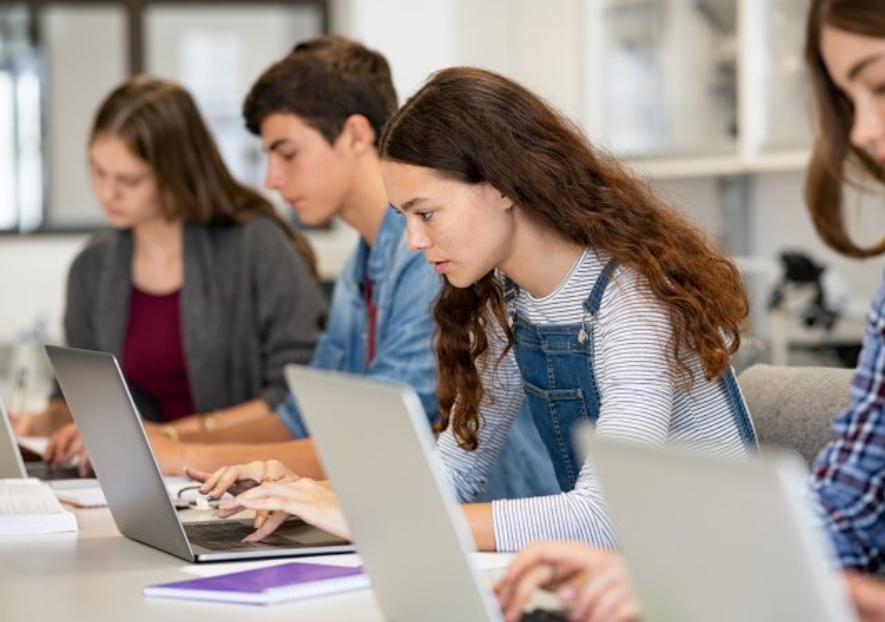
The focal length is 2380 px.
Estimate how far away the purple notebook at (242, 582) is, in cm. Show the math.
Edges: (162, 597), (360, 567)
True span ≈ 16.9 cm
Apparent span = √((360 - 162)² + (597 - 567)²) = 200 px
Distance from the camera = focal length · true span / apparent span = 2380 · 16.9 / 200 = 201.1 cm
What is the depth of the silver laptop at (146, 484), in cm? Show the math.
Edges: (45, 345), (313, 555)
True span ≈ 31.6 cm
Apparent span = √((313 - 45)² + (555 - 345)²) = 340 px
Distance from the camera = focal length · true span / apparent span = 2380 · 31.6 / 340 = 221.2 cm
